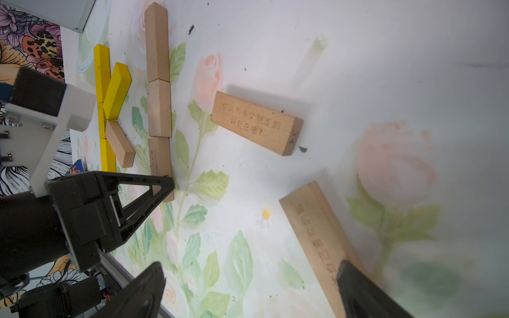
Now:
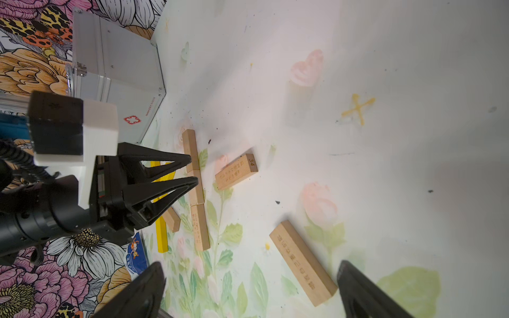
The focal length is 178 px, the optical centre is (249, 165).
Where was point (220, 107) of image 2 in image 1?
out of view
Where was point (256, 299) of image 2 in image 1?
[233, 277]
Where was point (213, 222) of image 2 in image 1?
[182, 164]
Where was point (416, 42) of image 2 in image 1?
out of view
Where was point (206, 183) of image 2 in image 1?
[177, 103]
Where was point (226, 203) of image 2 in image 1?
[207, 138]
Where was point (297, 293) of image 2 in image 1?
[303, 287]
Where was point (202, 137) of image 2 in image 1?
[179, 22]
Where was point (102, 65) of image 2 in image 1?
out of view
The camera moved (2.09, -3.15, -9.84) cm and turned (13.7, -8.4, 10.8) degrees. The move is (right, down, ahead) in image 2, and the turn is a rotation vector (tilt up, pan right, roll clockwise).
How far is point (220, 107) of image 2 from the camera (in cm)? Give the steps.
Same point in image 1: out of view, so can't triangulate
Estimated depth: about 29.1 cm
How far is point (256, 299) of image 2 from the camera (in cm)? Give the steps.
Same point in image 1: (233, 277)
Lens distortion: small, but non-square pixels can throw off triangulation
Estimated depth: about 24.4 cm
